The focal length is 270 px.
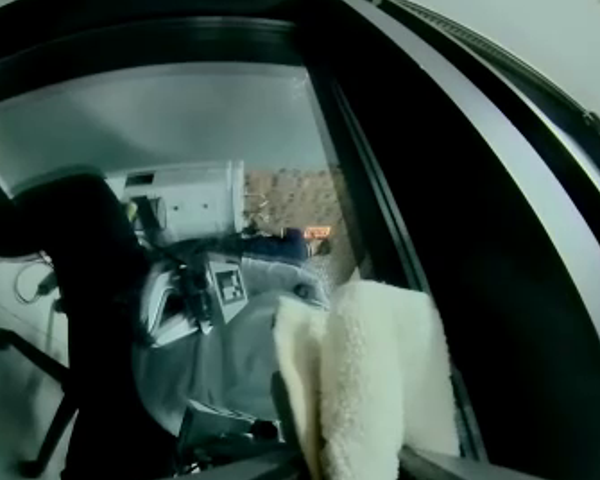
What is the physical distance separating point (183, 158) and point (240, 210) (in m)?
1.451

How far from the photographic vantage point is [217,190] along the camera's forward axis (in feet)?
6.567

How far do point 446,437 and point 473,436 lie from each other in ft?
0.181

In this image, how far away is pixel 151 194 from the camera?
1861 mm

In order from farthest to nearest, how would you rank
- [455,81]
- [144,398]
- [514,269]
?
[144,398] → [455,81] → [514,269]

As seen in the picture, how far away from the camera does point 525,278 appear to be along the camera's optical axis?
0.304ft

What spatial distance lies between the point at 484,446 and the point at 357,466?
0.100 m

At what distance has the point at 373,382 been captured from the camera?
7.5 cm

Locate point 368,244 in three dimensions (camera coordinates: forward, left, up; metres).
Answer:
(0.246, -0.062, -0.003)

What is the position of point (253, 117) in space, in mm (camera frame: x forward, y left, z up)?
(657, 114, 290)

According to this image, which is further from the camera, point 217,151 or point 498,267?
point 217,151

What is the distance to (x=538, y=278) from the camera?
3.39 inches

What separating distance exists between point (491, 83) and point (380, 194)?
0.489 feet

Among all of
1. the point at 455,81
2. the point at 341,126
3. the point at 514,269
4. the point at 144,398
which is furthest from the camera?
the point at 144,398

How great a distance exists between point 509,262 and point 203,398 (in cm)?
62.6

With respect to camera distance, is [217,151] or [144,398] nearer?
[144,398]

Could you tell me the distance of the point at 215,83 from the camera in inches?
22.58

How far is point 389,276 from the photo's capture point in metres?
0.205

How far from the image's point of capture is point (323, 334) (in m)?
0.092

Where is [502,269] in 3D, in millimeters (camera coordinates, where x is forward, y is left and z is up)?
(106, -94, -9)

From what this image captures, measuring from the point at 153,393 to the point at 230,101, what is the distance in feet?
2.133

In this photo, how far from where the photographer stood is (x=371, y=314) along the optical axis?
0.088 meters

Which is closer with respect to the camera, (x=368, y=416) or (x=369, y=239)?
(x=368, y=416)
